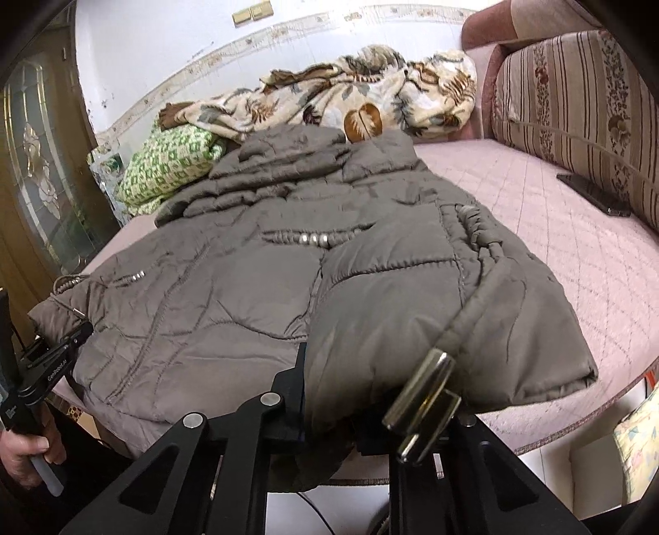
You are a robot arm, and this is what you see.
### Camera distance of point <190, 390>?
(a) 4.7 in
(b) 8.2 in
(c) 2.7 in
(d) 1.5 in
a

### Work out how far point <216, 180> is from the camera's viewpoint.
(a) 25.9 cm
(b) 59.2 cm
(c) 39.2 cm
c

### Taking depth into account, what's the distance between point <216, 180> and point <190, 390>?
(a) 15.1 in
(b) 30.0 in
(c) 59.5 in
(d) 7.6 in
a

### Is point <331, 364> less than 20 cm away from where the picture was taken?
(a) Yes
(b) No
a

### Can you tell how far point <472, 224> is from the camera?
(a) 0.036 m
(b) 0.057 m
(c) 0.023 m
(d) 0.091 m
d

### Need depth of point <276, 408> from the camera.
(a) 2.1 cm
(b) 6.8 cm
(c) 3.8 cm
b

